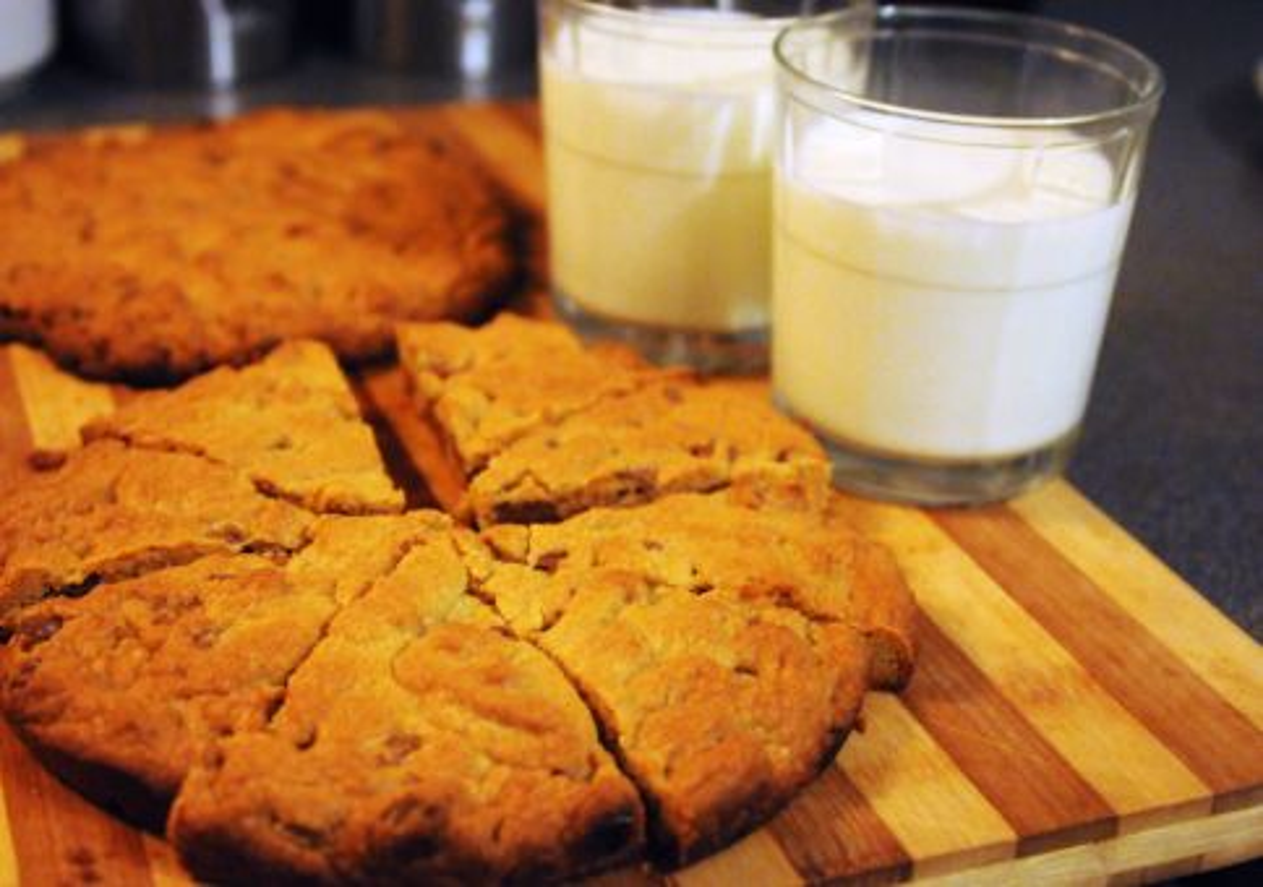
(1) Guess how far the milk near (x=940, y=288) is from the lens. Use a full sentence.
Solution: The milk near (x=940, y=288) sits 55.2 cm from the camera.
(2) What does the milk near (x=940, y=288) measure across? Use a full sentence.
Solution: Edge to edge, the milk near (x=940, y=288) spans 7.5 cm.
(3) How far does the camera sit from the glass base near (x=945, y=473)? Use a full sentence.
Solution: The glass base near (x=945, y=473) sits 57.9 cm from the camera.
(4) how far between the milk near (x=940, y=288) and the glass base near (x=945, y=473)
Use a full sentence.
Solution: The milk near (x=940, y=288) and the glass base near (x=945, y=473) are 5.0 cm apart.
